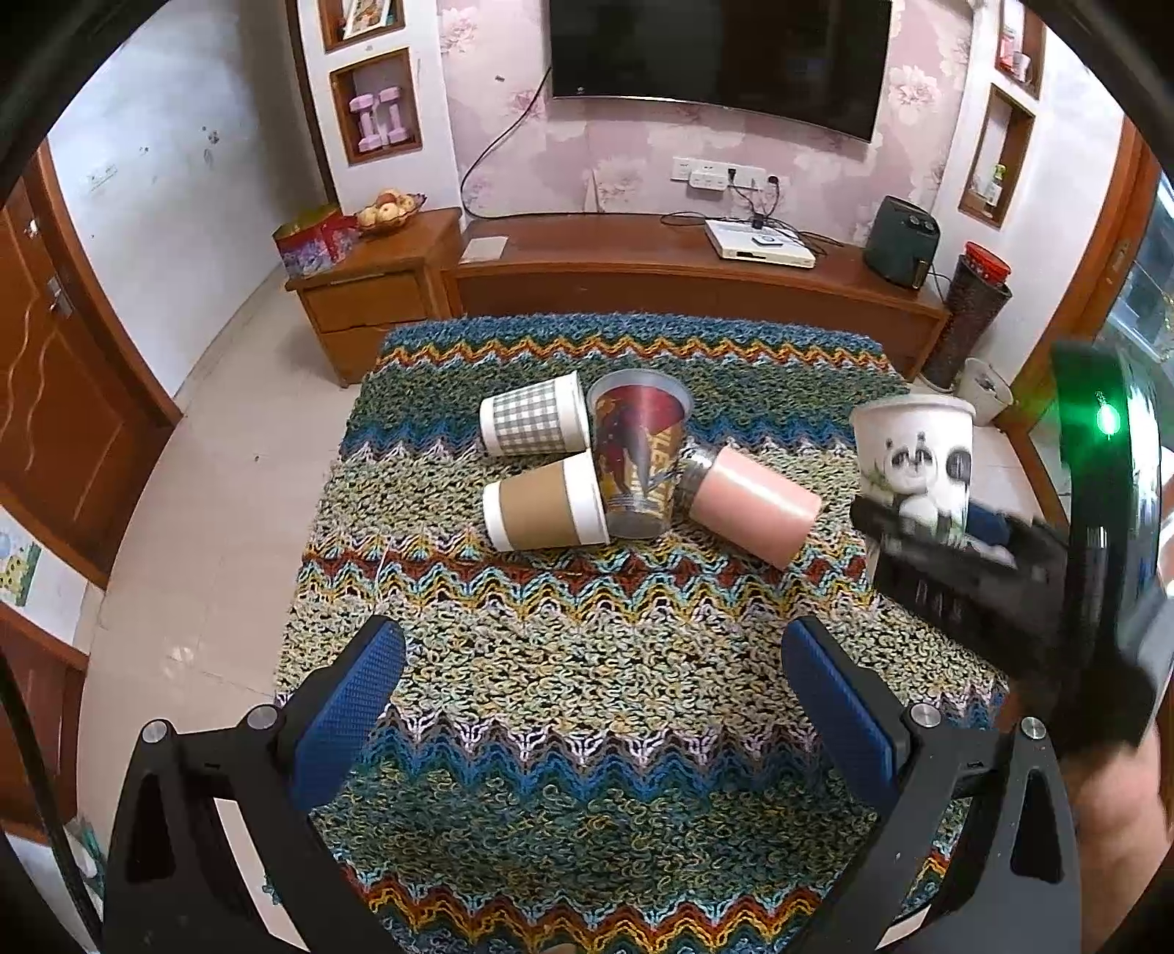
If the panda paper cup at pixel 915,442 and the pink cup at pixel 727,492 were packed into a tray keeping their left-to-right order from the photo, which end would the pink cup at pixel 727,492 go in, left or right?
left

Would the NumPy slice img[:, :img.shape[1] // 2] include the panda paper cup at pixel 915,442?
no

